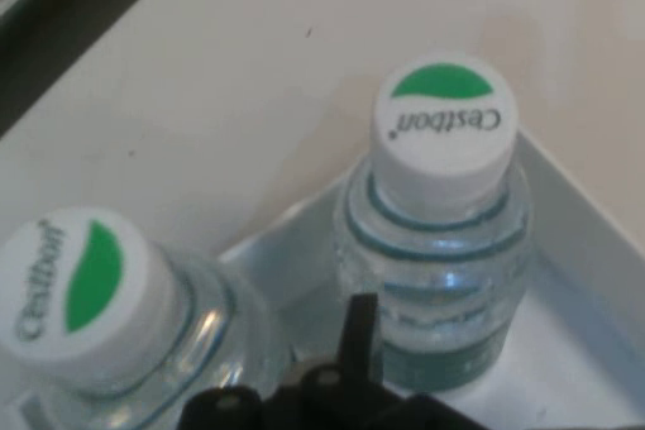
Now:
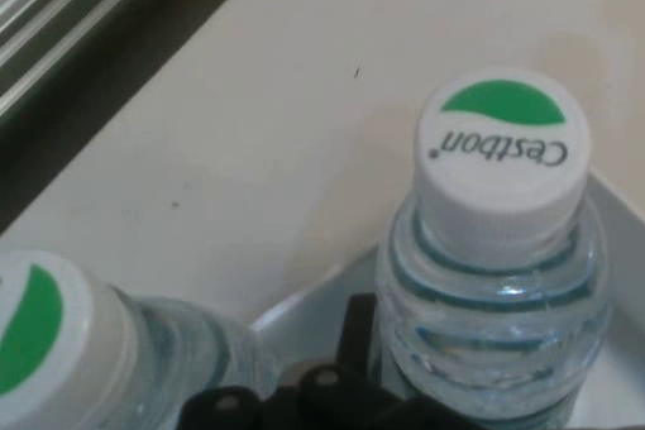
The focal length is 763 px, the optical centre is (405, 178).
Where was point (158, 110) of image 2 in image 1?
[114, 63]
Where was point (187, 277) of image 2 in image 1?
[145, 222]
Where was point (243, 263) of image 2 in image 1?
[199, 210]
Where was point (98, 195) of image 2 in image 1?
[56, 143]
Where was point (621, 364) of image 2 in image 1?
[543, 303]
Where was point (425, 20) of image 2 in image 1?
out of view
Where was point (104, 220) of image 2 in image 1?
[63, 168]
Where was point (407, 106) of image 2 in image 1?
[356, 66]
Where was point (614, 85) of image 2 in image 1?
[547, 52]
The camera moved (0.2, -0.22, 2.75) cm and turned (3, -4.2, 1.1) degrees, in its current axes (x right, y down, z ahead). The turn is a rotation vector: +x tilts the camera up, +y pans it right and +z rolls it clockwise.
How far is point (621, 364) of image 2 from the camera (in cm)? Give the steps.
Match in image 1: (543, 303)
Lens distortion: small
With the camera's turn undone = (543, 303) rotated by (-3, 4.2, -1.1) degrees = (606, 344)
Parallax in y = 344 - 364 = -20 px
Pixels from centre = 344 - 178 = 166 px
Depth = (focal length · move down - pixels from centre · move ahead) / parallax = (763 · (-0.22) - 166 · 2.75) / (-20) = (-167.86 - 456.5) / (-20) = -624.36 / (-20) = 31.2 cm
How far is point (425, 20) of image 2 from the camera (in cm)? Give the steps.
Match in image 1: out of view, so can't triangulate
Depth by eye ≈ 41.0 cm
